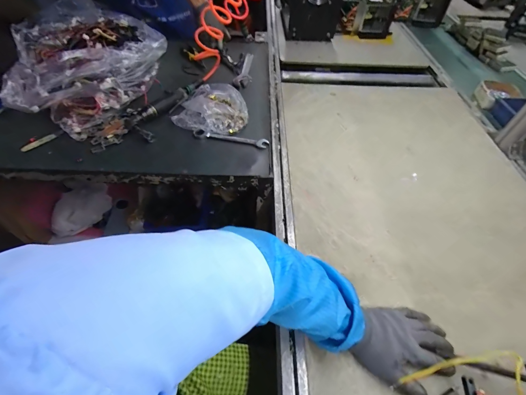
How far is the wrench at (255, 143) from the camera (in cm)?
73.6
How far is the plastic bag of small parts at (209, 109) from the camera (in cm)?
79.2
